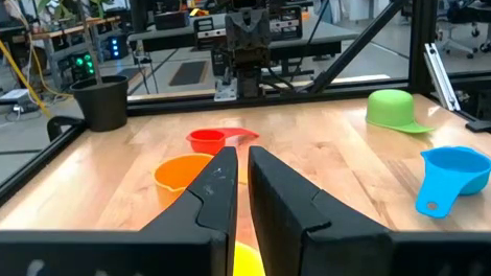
the mid-blue flat-handled scoop distance from lens (cm) = 40.0
gripper centering move for the orange cup seen at (x=174, y=174) (cm; use signs: + is right and down) = -5.7, +16.4
lateral and vertical gripper move to the mid-blue flat-handled scoop (cm; use signs: + is right and down) = +28.3, +14.7
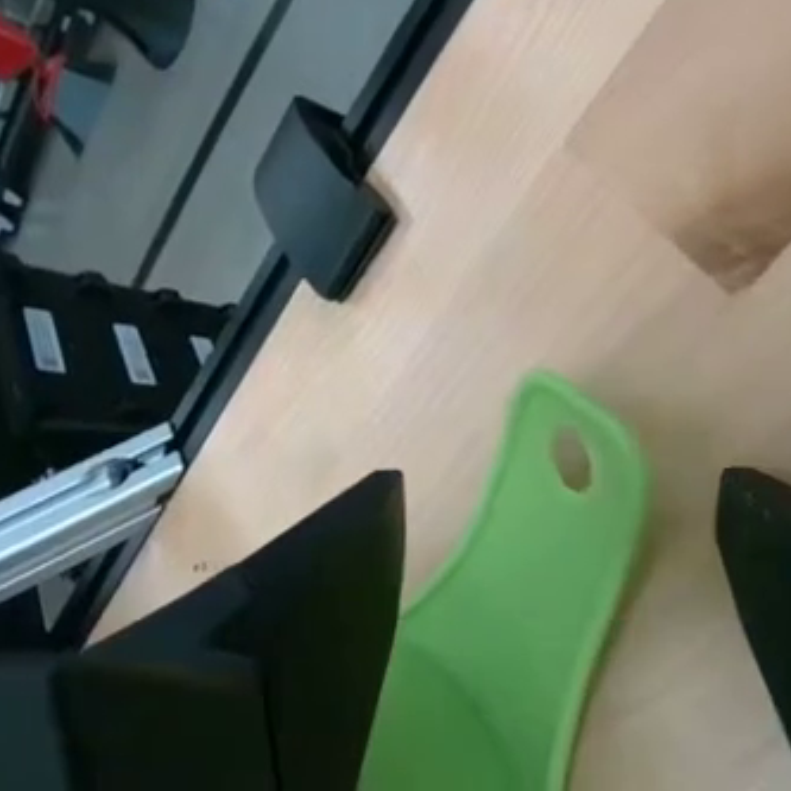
the green measuring cup distance from lens (cm) = 13.3
gripper centering move for the green measuring cup (cm; use signs: + is right and down) = -0.7, +3.2
